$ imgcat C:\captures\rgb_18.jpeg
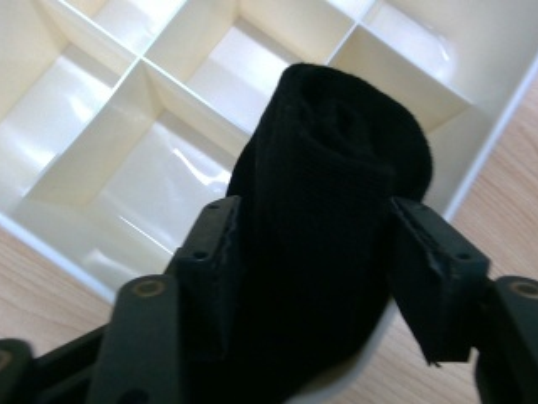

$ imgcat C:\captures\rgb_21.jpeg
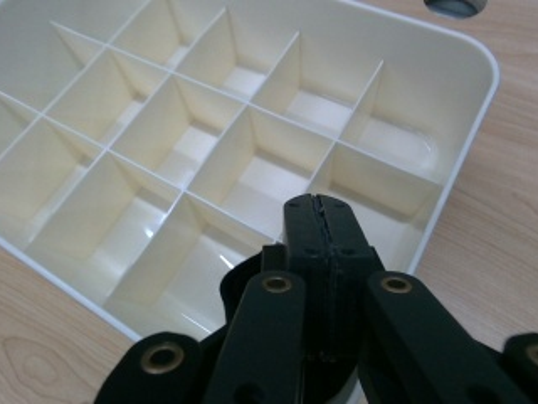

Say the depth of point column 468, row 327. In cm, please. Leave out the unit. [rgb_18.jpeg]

6.6

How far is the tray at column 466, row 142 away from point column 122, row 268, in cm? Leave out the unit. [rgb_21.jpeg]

20.6

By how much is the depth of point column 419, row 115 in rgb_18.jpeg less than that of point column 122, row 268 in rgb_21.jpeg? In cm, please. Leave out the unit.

6.5

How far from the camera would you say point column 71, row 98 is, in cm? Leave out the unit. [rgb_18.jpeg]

17.9

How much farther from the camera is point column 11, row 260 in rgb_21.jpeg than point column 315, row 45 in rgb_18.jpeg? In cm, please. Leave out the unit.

7.4

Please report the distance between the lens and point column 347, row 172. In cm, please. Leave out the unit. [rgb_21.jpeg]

21.4

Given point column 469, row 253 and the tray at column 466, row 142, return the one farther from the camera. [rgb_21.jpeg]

point column 469, row 253

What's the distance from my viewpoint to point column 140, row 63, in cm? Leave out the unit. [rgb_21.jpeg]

24.3

